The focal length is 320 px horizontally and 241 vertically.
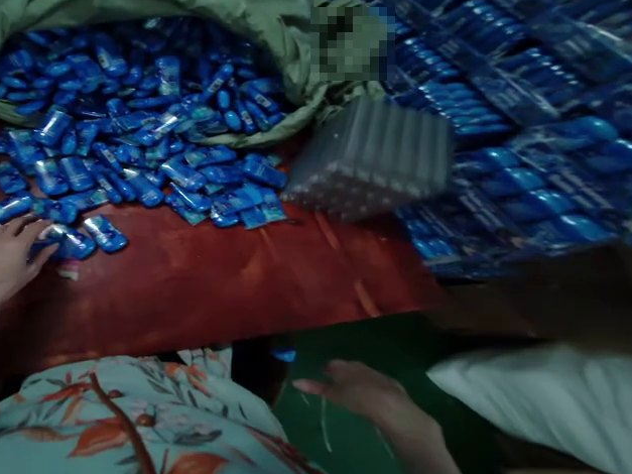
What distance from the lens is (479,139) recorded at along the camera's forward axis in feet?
1.803

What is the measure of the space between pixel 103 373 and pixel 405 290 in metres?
0.435

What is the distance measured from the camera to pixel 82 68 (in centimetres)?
31.0

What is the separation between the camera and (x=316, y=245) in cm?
54.7

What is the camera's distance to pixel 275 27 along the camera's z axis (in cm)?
38.2

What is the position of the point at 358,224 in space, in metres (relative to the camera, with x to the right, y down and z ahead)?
(0.060, -0.028, 0.604)

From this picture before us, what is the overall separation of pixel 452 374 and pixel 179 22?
144.9 centimetres

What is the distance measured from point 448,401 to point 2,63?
1.699m

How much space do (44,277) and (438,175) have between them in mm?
489

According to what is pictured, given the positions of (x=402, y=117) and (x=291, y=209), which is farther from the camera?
(x=291, y=209)

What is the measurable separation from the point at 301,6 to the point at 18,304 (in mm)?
680

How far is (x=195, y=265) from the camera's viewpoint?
0.442 meters

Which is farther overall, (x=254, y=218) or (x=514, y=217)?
(x=514, y=217)

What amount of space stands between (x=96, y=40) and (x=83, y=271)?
0.448 meters

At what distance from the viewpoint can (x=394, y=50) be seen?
59.6cm

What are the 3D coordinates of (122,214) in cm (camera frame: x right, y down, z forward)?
(-25.1, -3.1, 40.9)

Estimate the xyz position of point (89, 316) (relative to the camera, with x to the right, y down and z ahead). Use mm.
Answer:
(-256, 145, 353)

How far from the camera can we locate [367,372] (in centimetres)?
46.8

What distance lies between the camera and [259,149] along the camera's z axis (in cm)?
53.1

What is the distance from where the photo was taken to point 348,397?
1.491 feet
